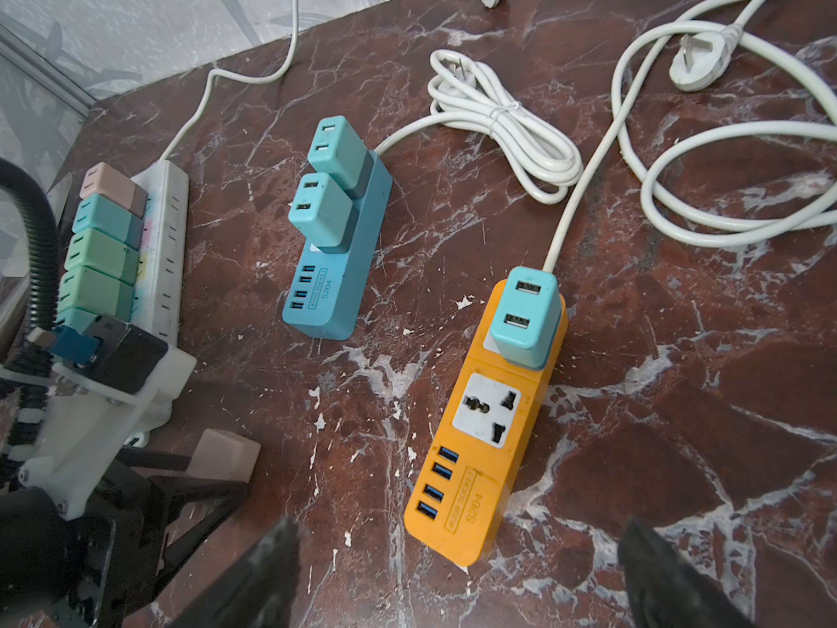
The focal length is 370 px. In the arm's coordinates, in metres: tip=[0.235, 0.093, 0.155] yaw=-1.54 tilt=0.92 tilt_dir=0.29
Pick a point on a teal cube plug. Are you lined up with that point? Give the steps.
Teal cube plug: at (324, 214)
Where the gripper would land if it went straight down: (534, 515)
Error right in the image: about -0.128 m
Error up in the image: about 0.185 m
Image right, in the arm's axes = (cos(yaw), sin(yaw)) = (cos(-1.54), sin(-1.54)) = (0.031, -1.000)
Image up, in the arm's axes = (-sin(yaw), cos(yaw)) = (1.000, 0.031)
Move = error right * image right + error up * image up = -0.128 * (0.031, -1.000) + 0.185 * (1.000, 0.031) = (0.181, 0.134) m
New position = tip + move = (0.235, 0.093) + (0.181, 0.134) = (0.416, 0.227) m
Distance to move = sqrt(0.181^2 + 0.134^2) = 0.225 m
Lined up (within 0.02 m)? 0.225 >= 0.02, so no
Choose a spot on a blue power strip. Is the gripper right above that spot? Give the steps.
Blue power strip: at (324, 298)
Where the gripper would land if it went straight down: (534, 515)
Error right in the image: about -0.149 m
Error up in the image: about 0.143 m
Image right, in the arm's axes = (cos(yaw), sin(yaw)) = (cos(-1.54), sin(-1.54)) = (0.031, -1.000)
Image up, in the arm's axes = (-sin(yaw), cos(yaw)) = (1.000, 0.031)
Move = error right * image right + error up * image up = -0.149 * (0.031, -1.000) + 0.143 * (1.000, 0.031) = (0.138, 0.153) m
New position = tip + move = (0.235, 0.093) + (0.138, 0.153) = (0.373, 0.246) m
Distance to move = sqrt(0.138^2 + 0.153^2) = 0.206 m
Lined up (within 0.02 m)? 0.206 >= 0.02, so no
